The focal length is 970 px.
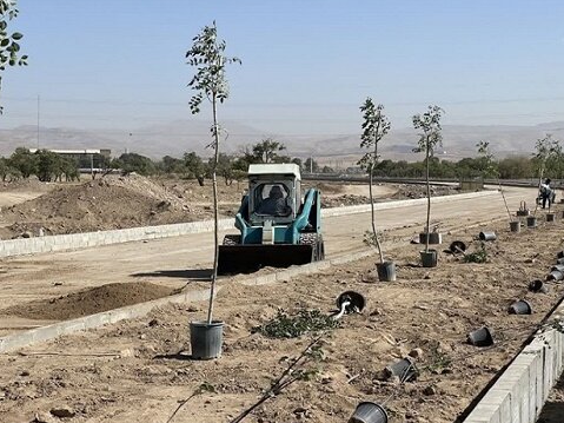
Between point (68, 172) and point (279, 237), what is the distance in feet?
209

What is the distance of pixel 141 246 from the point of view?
2637 cm

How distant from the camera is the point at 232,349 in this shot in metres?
10.5

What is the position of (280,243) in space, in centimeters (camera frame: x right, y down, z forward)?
(-2, 62, 1880)

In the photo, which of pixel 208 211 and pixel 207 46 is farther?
pixel 208 211

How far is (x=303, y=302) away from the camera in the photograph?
1398 cm

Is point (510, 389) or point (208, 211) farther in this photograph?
point (208, 211)

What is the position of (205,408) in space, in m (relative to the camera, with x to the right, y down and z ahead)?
(-0.63, 1.62, 8.01)

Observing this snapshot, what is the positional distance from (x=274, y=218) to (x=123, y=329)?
7.65 metres

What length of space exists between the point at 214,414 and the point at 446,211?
1620 inches

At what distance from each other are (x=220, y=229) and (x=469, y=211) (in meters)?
18.8

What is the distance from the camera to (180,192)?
54.6 metres

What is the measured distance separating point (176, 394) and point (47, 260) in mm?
14516

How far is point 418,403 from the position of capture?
8.19 m

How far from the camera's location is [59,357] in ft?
33.2

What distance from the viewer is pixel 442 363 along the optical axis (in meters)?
9.56

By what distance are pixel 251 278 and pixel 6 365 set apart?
6.87 metres

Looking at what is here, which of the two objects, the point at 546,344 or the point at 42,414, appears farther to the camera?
the point at 546,344

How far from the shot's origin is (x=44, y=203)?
122 feet

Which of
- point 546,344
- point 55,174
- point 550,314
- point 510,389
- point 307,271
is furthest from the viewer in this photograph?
point 55,174

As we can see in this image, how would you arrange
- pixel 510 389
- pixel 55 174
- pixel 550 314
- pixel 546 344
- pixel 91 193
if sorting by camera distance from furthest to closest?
pixel 55 174 > pixel 91 193 > pixel 550 314 > pixel 546 344 > pixel 510 389

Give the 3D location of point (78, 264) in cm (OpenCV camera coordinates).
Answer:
(-452, 118, 2156)

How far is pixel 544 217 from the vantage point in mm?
38040
